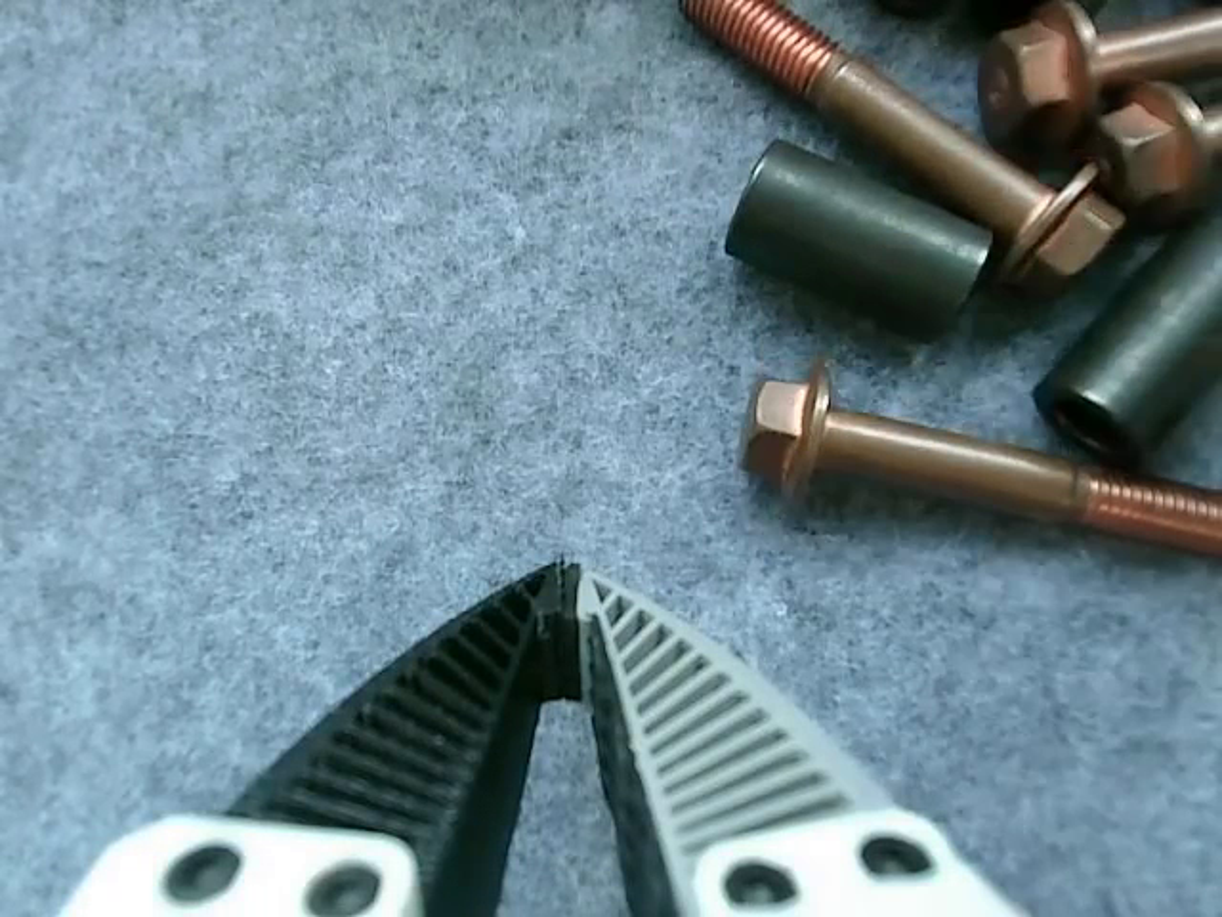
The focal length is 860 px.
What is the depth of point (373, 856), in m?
0.070
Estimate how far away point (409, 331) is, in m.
0.183
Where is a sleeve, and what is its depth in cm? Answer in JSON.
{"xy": [860, 237], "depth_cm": 15.7}
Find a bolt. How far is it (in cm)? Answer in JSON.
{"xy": [917, 457], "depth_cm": 15.9}
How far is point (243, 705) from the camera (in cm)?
18.2
